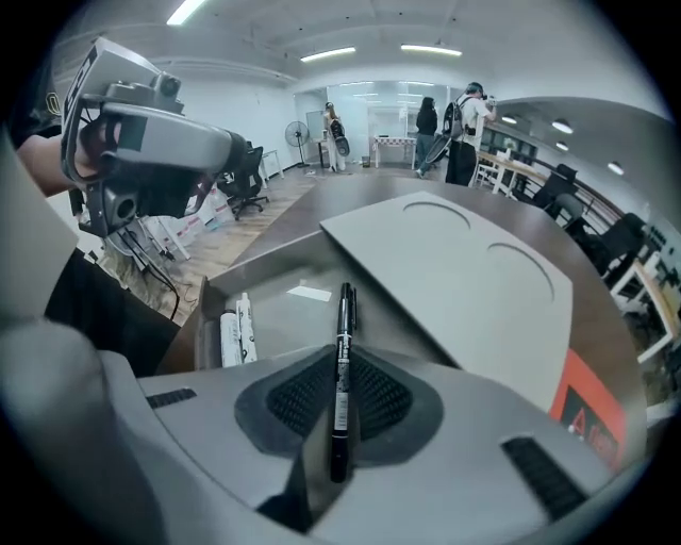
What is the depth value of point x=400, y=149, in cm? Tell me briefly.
Seen from the camera, point x=400, y=149 lies at a depth of 362.9cm.
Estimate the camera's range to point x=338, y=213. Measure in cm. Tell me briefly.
Measured from the camera, point x=338, y=213 is 29.5cm away.
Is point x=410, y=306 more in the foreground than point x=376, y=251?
yes
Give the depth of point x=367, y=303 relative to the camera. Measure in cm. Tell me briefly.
Point x=367, y=303 is at a depth of 14.7cm.
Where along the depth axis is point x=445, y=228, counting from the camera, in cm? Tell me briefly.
Point x=445, y=228 has a depth from the camera of 15.0cm.
